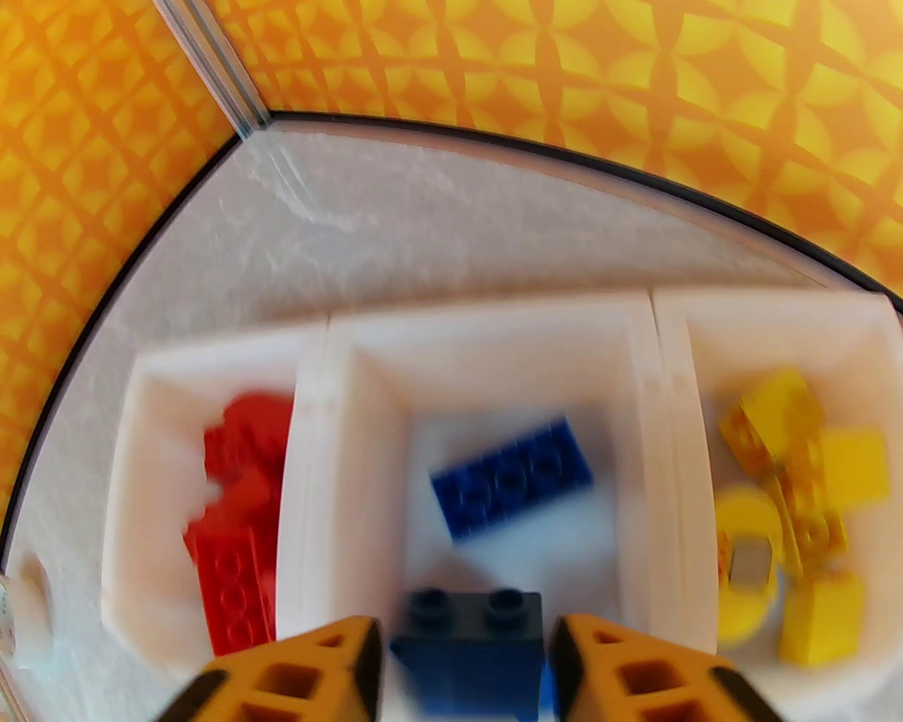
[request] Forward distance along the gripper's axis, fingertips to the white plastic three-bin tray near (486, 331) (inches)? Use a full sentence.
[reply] The fingertips would draw even with the white plastic three-bin tray near (486, 331) after a forward move of 4.0 inches.
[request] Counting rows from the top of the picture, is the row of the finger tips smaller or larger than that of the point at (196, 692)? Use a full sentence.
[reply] The row number is smaller for the finger tips.
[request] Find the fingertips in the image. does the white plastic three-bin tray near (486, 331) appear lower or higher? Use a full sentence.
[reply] The white plastic three-bin tray near (486, 331) is higher in the image.
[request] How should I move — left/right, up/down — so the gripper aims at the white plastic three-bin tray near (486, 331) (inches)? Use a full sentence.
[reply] To aim the arm at the white plastic three-bin tray near (486, 331), jog it 0.3 inches to the right and 0.9 inches up.
